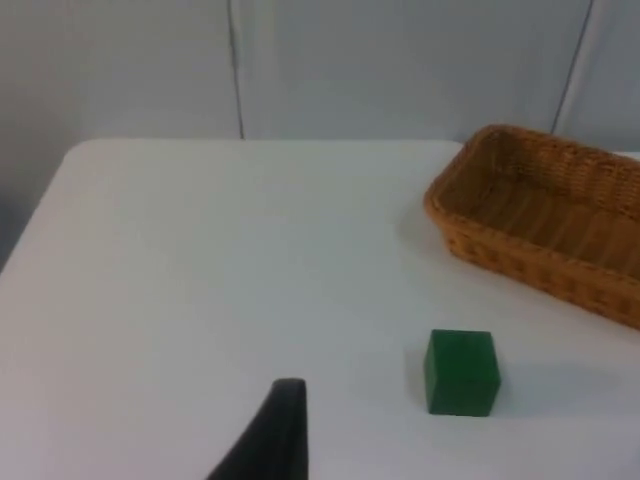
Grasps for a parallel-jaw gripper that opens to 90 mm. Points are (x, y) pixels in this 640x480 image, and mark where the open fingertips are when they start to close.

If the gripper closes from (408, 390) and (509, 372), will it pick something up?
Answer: Yes

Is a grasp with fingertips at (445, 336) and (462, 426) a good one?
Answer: Yes

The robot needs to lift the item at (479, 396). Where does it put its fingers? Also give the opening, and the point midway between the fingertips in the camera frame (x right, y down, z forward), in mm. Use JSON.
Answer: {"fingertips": [[414, 376], [503, 380]], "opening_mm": 72, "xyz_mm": [109, 103, 500]}

